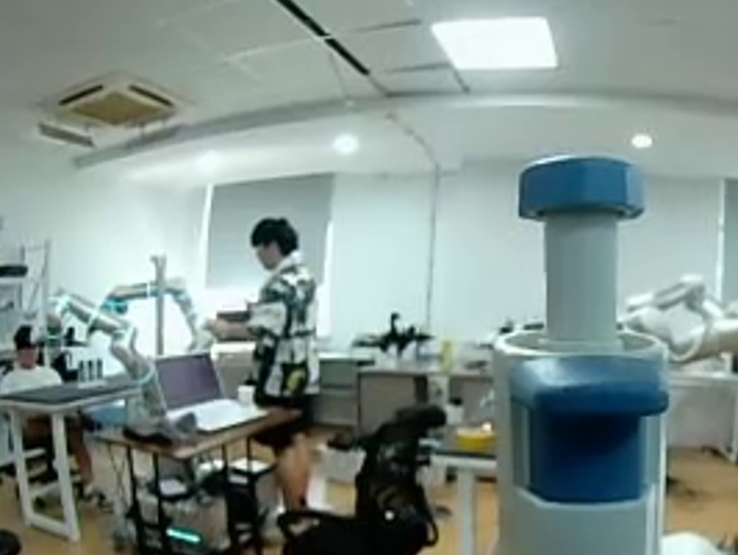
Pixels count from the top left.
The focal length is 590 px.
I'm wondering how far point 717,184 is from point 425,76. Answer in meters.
2.82 m
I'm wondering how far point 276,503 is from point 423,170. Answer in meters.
3.44 m
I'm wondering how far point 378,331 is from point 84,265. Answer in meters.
2.95 m
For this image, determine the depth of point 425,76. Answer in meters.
3.63 m
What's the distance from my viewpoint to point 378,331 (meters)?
5.49 m
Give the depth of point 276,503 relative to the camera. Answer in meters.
2.99 m
